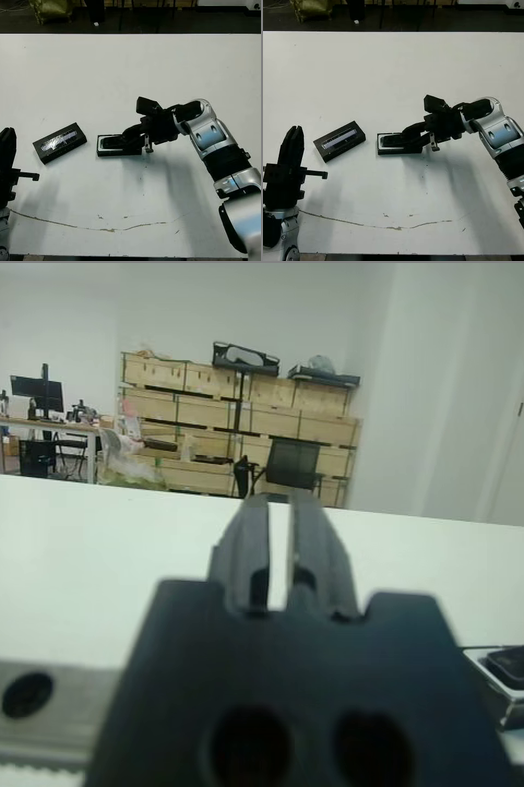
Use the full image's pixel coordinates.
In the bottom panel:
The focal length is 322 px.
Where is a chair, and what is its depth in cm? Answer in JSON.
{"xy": [295, 464], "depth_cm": 301.5}
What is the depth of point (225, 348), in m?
2.888
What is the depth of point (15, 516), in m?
0.440
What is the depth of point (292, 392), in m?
3.123
